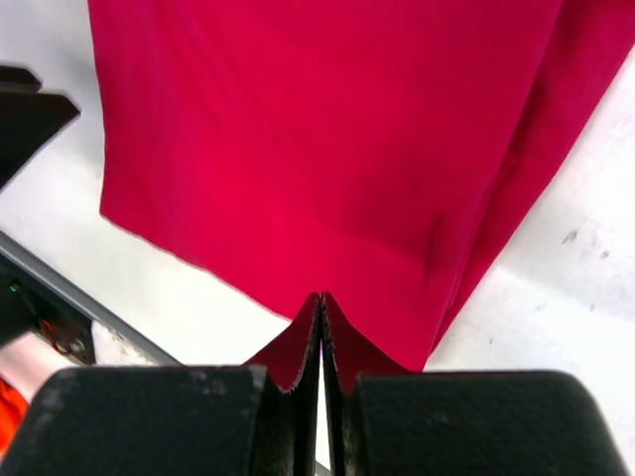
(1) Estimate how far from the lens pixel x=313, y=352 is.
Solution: 9.1 cm
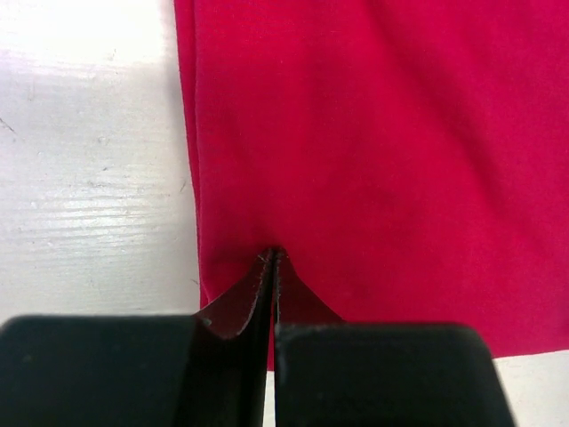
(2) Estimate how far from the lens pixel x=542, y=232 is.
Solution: 17.2 cm
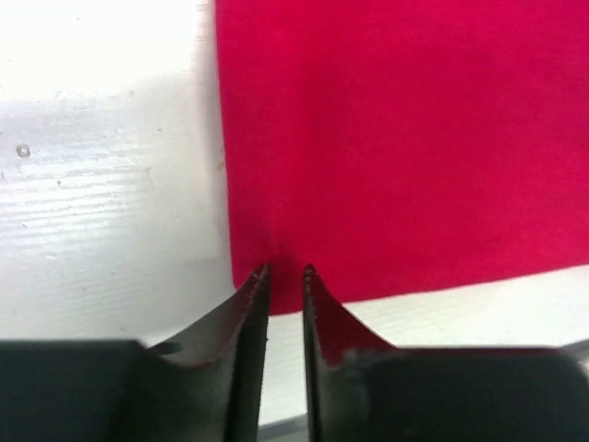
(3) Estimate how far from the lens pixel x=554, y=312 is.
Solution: 21.7 cm
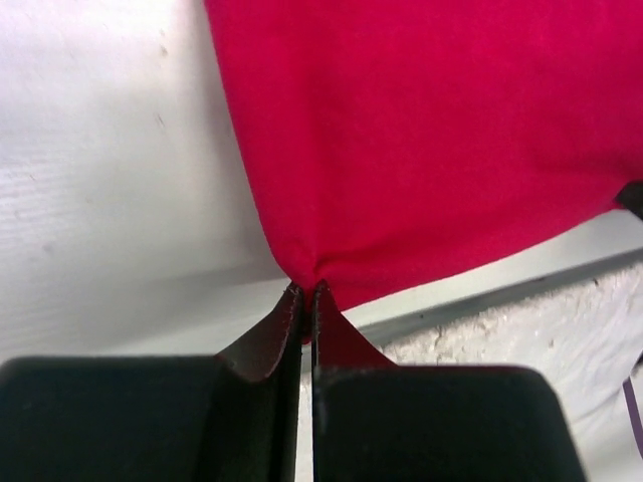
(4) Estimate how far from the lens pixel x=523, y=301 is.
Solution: 24.8 cm
